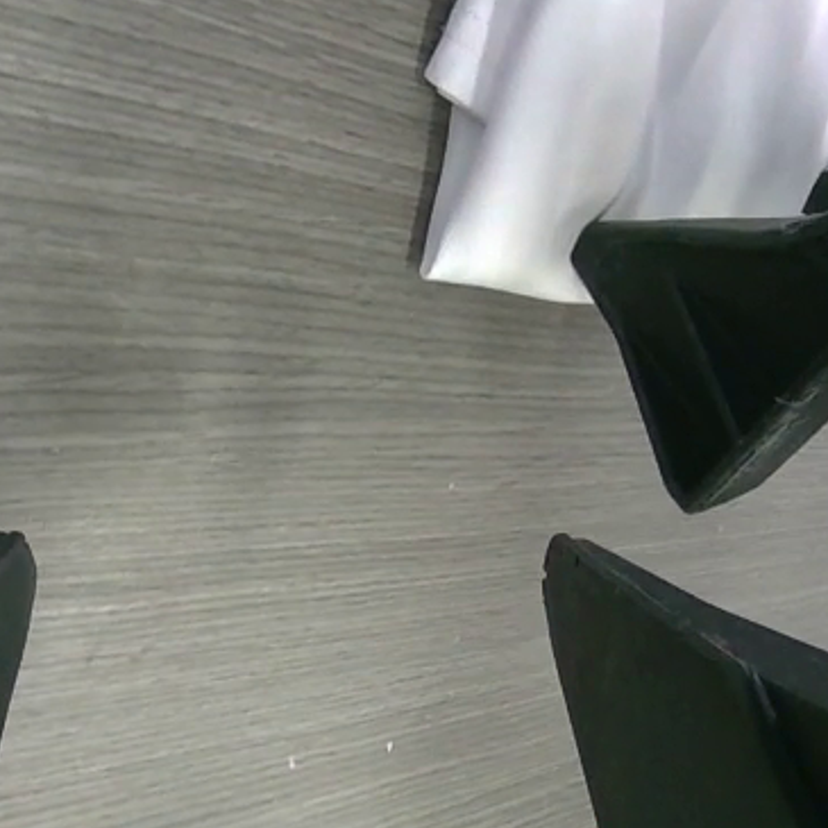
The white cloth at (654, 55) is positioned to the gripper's right.
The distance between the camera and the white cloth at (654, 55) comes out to 22 centimetres.
